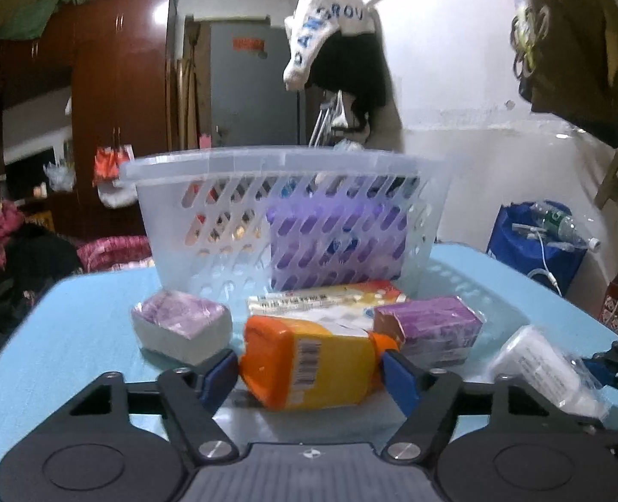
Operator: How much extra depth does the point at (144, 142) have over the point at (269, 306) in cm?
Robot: ~177.3 centimetres
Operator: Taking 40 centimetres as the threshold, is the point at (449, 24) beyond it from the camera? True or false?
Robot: true
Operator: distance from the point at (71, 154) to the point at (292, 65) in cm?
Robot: ~218.9 centimetres
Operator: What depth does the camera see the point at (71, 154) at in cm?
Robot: ~210.7 centimetres
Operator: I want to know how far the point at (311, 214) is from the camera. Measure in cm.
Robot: ~23.1 centimetres
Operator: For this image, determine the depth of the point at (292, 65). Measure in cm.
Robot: ~113.7 centimetres
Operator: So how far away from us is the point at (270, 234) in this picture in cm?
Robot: ~22.9 centimetres
